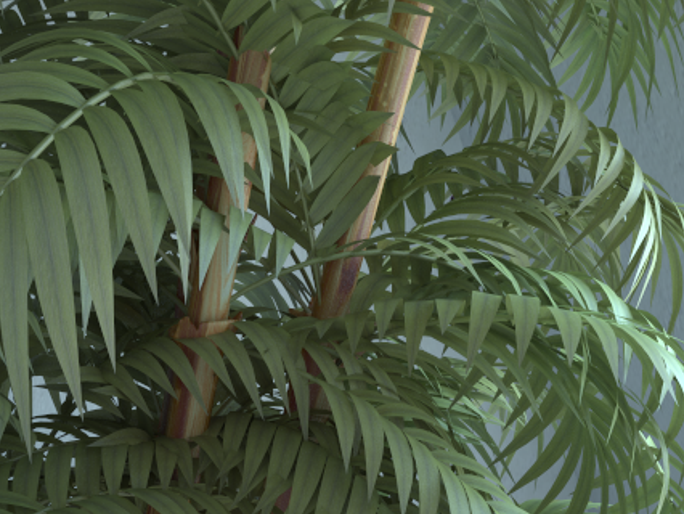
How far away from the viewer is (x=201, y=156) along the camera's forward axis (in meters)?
0.88

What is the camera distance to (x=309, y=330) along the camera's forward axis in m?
0.86

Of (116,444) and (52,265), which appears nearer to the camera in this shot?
(52,265)

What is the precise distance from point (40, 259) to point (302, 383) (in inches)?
10.3

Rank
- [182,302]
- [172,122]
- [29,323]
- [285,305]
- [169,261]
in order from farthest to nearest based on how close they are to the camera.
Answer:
[285,305]
[182,302]
[169,261]
[29,323]
[172,122]

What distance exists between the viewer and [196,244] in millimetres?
918

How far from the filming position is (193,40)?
851 mm

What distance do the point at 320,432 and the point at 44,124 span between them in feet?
0.92

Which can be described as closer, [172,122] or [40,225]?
[40,225]

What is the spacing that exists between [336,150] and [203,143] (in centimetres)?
8

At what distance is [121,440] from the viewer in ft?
2.76

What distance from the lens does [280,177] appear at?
895 mm

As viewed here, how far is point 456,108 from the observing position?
2.32 metres

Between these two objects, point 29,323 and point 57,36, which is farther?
point 29,323

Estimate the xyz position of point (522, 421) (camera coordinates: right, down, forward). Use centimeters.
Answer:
(16, 15, 129)

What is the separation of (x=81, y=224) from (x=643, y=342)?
30 cm

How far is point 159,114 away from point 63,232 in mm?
83

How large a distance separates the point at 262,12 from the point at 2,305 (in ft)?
0.94

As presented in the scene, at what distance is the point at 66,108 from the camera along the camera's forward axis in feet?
3.22

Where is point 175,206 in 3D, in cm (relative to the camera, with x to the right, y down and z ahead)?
(-7, -2, 64)

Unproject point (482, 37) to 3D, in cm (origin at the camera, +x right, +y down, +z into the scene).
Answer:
(11, -18, 115)

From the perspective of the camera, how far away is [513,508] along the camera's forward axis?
80cm

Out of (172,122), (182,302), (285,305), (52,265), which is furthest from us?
(285,305)
